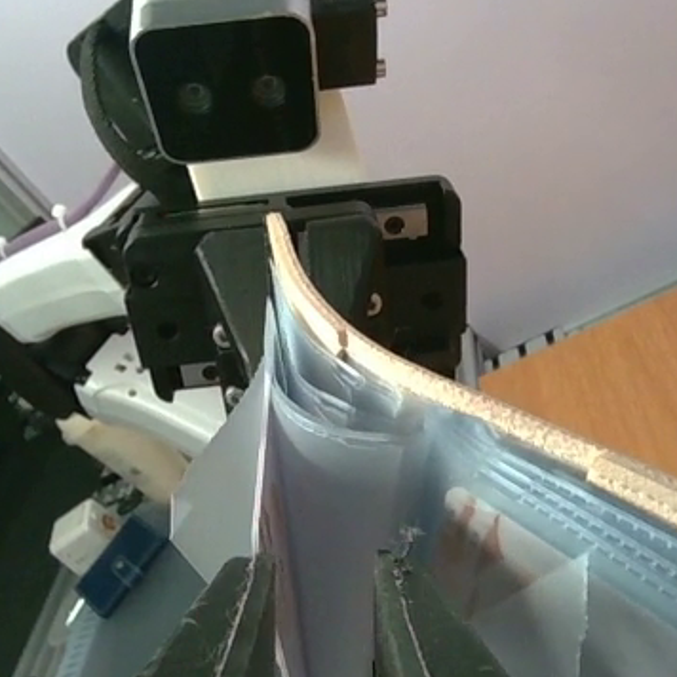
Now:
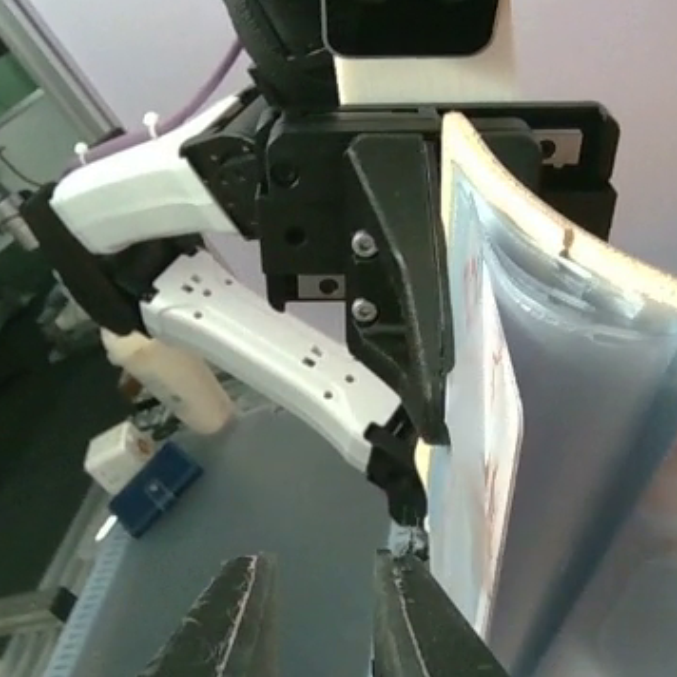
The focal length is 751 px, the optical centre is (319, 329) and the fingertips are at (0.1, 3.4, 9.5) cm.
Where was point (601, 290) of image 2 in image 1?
[368, 387]
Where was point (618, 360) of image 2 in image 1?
[372, 461]
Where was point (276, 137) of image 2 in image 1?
[132, 242]
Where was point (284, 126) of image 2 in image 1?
[139, 230]
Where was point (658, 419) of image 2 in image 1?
[427, 506]
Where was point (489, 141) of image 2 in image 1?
[309, 236]
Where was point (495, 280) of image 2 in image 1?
[272, 391]
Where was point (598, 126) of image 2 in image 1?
[440, 199]
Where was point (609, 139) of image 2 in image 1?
[452, 210]
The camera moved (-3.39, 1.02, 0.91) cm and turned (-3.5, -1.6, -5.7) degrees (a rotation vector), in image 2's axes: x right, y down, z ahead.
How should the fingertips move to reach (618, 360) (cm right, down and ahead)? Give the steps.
Same point in image 1: (372, 461)
Lens distortion: small
With the camera's turn undone = (372, 461) rotated by (3.5, 1.6, 5.7) degrees = (381, 420)
Disparity in x = 381 − 618 = -237 px
Pixels from centre = 381 − 319 = 62 px
Depth = (focal length × move right − pixels from centre × move ahead) ÷ disparity = (751 × (-3.39) − 62 × 0.91) ÷ (-237) = (-2545.89 − 56.42) ÷ (-237) = -2602.31 ÷ (-237) = 11.0 cm
Right of the camera = (x − centre x) × depth ÷ focal length = (618 − 319) × 11.0 ÷ 751 = 4.4 cm
Down from the camera = (y − centre y) × depth ÷ focal length = (360 − 329) × 11.0 ÷ 751 = 0.5 cm
Offset = (right, down, depth) − fingertips = (4.4, 0.5, 11.0) − (0.1, 3.4, 9.5) = (4.3, -2.9, 1.5) cm
Between the fingers? no
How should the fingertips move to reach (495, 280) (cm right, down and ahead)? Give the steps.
Same point in image 1: (272, 391)
Lens distortion: small
With the camera's turn undone = (272, 391) rotated by (3.5, 1.6, 5.7) degrees = (289, 341)
Disparity in x = 289 − 495 = -206 px
Pixels from centre = 289 − 319 = -30 px
Depth = (focal length × move right − pixels from centre × move ahead) ÷ disparity = (751 × (-3.39) − (-30) × 0.91) ÷ (-206) = (-2545.89 − (-27.3)) ÷ (-206) = -2518.59 ÷ (-206) = 12.2 cm
Right of the camera = (x − centre x) × depth ÷ focal length = (495 − 319) × 12.2 ÷ 751 = 2.9 cm
Down from the camera = (y − centre y) × depth ÷ focal length = (280 − 329) × 12.2 ÷ 751 = -0.8 cm
Offset = (right, down, depth) − fingertips = (2.9, -0.8, 12.2) − (0.1, 3.4, 9.5) = (2.8, -4.2, 2.7) cm
Between the fingers? no
